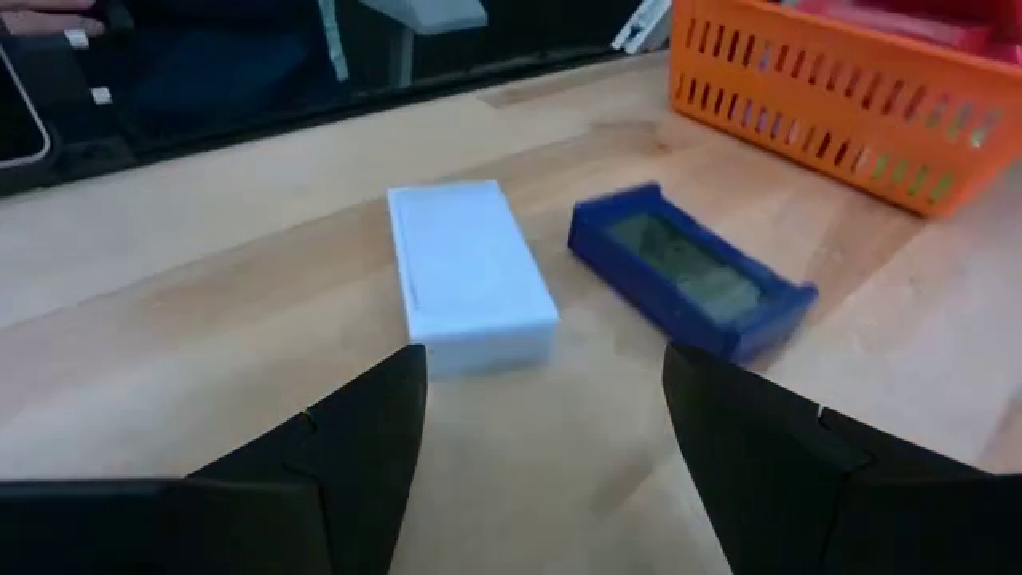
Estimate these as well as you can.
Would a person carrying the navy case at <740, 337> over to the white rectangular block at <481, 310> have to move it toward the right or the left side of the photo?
Left

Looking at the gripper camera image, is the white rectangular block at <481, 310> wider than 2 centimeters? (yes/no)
Yes

